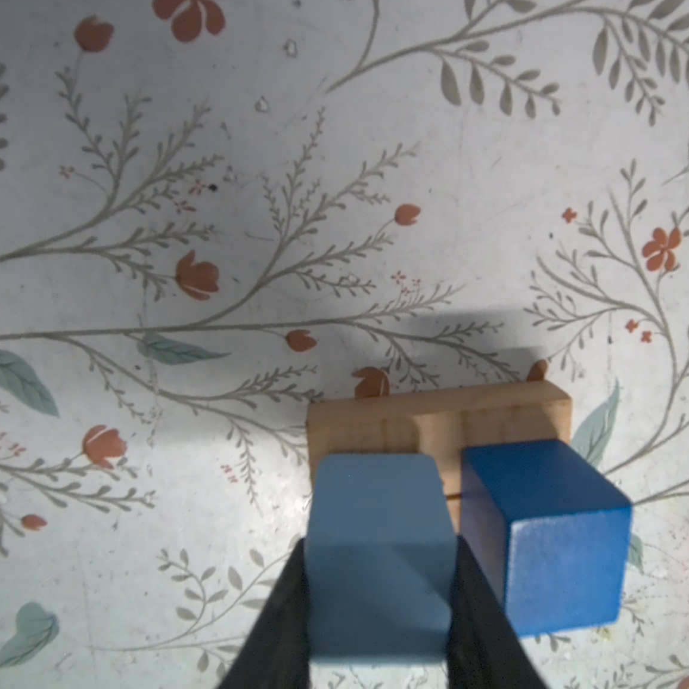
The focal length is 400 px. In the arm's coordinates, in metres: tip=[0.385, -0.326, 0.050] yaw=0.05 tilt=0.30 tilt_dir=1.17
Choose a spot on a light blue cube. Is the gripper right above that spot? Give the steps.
Light blue cube: at (378, 555)
Spot straight below the gripper: (374, 564)
Error right in the picture ~ -0.001 m
Error up in the picture ~ 0.012 m
Picture right, in the arm's axes = (cos(yaw), sin(yaw)) = (cos(0.05), sin(0.05)) = (0.999, 0.050)
Picture up, in the arm's axes = (-sin(yaw), cos(yaw)) = (-0.050, 0.999)
Move = error right * picture right + error up * picture up = -0.001 * (0.999, 0.050) + 0.012 * (-0.050, 0.999) = (-0.002, 0.012) m
New position = tip + move = (0.385, -0.326) + (-0.002, 0.012) = (0.383, -0.314) m
Length of the move = sqrt((-0.002)**2 + 0.012**2) = 0.012 m
Lined up (within 0.02 m)? 0.012 < 0.02, so yes
